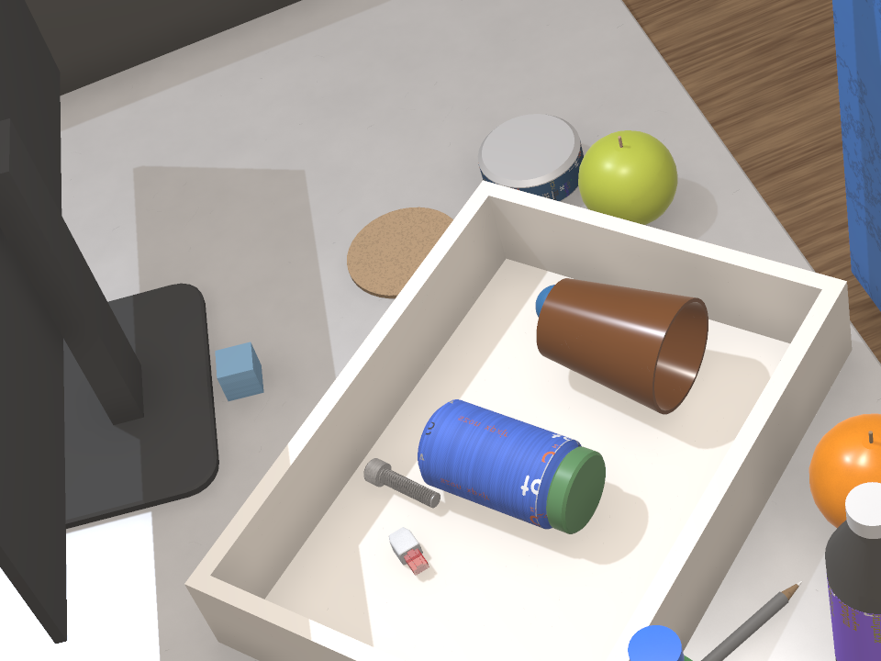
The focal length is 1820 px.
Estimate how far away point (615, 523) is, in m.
1.260
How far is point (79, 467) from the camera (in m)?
1.391
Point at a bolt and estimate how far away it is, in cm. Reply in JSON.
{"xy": [398, 483], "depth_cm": 130.6}
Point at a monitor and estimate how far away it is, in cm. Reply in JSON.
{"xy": [128, 368], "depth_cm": 140.3}
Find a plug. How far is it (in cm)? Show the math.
Location: (408, 550)
Edges: (395, 531), (422, 571)
Size in the image = sqrt((422 - 395)^2 + (571 - 531)^2) = 48 px
Actual size ≈ 3.6 cm
Distance = focal length * actual size / size in the image = 1820 * 3.6 / 48 = 136.5 cm
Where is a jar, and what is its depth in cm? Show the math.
Location: (511, 466)
Edges: (421, 435), (599, 498)
Size in the image = sqrt((599 - 421)^2 + (498 - 435)^2) = 189 px
Actual size ≈ 13.1 cm
Distance = focal length * actual size / size in the image = 1820 * 13.1 / 189 = 126.1 cm
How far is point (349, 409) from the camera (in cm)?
130.8
